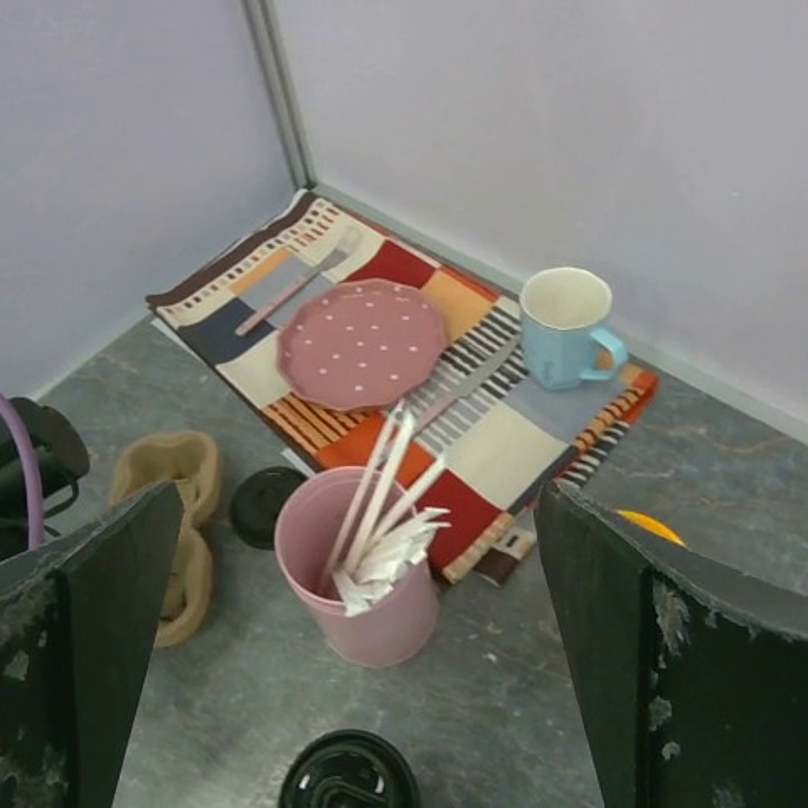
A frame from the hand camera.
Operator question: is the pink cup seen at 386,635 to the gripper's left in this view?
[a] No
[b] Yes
a
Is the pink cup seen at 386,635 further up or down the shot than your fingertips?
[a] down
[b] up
a
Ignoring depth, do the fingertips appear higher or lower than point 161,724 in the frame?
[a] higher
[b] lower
a
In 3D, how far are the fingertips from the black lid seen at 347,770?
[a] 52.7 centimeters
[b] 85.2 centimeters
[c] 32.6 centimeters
c
